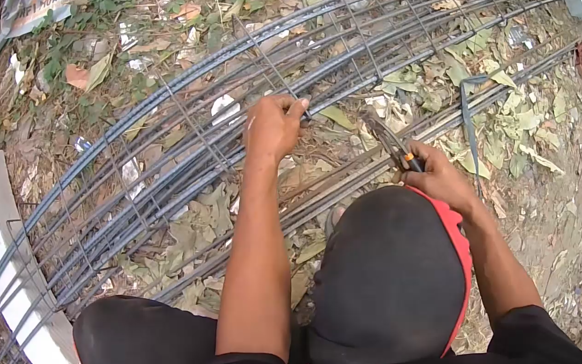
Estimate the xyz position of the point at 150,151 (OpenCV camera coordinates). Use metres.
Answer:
(-0.299, -0.064, 0.548)

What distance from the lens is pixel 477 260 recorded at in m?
0.34

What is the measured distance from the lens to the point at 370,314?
0.526ft

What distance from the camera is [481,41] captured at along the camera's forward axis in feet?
1.94

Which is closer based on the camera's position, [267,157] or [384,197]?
[384,197]

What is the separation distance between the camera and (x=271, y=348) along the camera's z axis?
0.873 feet

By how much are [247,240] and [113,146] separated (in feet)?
1.38

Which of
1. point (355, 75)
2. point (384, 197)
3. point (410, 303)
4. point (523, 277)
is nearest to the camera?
point (410, 303)

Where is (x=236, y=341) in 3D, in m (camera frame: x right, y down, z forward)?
(-0.063, 0.166, 0.263)

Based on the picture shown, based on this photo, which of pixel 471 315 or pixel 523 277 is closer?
pixel 523 277

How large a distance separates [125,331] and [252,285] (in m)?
0.15

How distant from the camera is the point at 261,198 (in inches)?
13.59

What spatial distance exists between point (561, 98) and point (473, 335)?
0.88 metres

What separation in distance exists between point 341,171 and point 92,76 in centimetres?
62.8

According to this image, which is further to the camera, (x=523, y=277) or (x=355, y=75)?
(x=355, y=75)

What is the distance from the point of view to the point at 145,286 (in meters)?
0.55

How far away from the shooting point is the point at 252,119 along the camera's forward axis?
40.0cm

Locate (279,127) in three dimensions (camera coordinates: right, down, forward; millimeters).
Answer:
(-16, -73, 378)

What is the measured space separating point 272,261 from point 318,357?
12.2 centimetres

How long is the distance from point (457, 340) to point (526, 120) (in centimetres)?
68.0

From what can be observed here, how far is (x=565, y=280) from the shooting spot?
66.9cm

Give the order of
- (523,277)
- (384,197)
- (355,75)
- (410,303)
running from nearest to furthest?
(410,303) → (384,197) → (523,277) → (355,75)

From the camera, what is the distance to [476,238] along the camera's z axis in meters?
0.34
